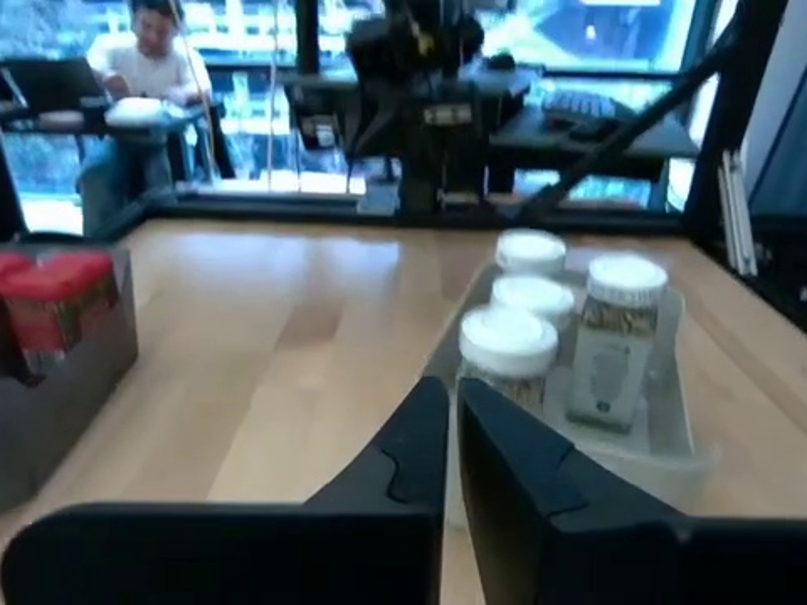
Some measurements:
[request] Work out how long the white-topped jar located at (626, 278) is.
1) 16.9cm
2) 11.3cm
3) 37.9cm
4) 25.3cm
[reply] 2) 11.3cm
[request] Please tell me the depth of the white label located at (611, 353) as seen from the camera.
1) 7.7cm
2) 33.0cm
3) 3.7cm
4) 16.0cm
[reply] 2) 33.0cm
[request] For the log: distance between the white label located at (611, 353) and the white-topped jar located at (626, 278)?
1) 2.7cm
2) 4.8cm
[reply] 2) 4.8cm
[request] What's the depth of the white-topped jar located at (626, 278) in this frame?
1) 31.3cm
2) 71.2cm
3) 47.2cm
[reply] 1) 31.3cm
